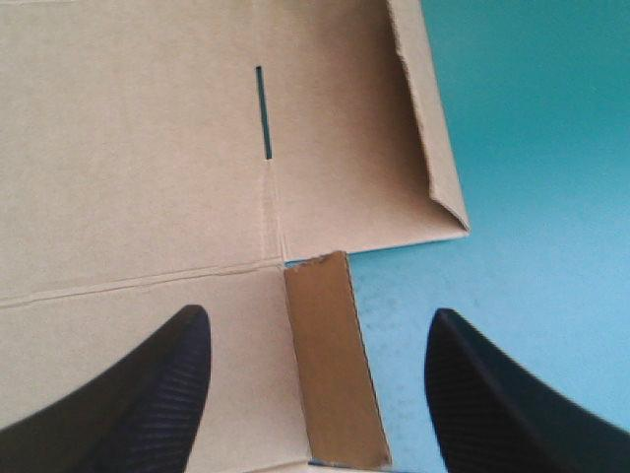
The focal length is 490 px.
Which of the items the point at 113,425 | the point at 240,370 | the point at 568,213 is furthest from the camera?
the point at 568,213

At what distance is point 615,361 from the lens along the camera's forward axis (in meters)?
0.275

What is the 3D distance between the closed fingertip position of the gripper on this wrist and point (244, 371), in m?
0.138

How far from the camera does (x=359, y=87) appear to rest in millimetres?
299

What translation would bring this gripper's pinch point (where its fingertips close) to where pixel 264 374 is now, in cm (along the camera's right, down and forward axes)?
(-2.7, 5.0, 12.6)

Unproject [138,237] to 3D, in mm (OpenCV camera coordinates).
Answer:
(-92, 13, 257)

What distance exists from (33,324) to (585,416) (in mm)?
243

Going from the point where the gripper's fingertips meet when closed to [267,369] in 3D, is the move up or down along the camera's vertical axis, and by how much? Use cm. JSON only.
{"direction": "down", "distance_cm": 4.7}

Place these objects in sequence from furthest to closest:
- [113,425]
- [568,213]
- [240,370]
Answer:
[568,213], [240,370], [113,425]

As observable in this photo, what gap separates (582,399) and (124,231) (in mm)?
263

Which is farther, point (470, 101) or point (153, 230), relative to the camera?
point (470, 101)

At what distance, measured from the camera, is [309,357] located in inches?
9.27

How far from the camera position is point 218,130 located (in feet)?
0.915

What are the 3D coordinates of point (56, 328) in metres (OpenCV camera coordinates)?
(-0.125, 0.056, 0.239)

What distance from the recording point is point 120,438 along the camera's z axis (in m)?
0.069

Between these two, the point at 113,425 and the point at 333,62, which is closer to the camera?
the point at 113,425

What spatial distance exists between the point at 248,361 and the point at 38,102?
0.181 metres

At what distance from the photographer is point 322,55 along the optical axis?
30.2 centimetres

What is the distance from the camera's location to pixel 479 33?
0.320 meters

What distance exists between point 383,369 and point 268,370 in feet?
0.198

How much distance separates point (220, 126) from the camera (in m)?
0.280

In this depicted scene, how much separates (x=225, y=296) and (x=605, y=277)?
0.716ft

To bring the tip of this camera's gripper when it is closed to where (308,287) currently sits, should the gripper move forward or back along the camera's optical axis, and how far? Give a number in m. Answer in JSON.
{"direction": "forward", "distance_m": 0.108}

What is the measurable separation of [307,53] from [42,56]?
0.495ft

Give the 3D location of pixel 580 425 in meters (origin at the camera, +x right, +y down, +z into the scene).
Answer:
(0.039, 0.031, 0.073)

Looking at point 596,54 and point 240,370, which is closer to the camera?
point 240,370

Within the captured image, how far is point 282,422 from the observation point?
0.801 ft
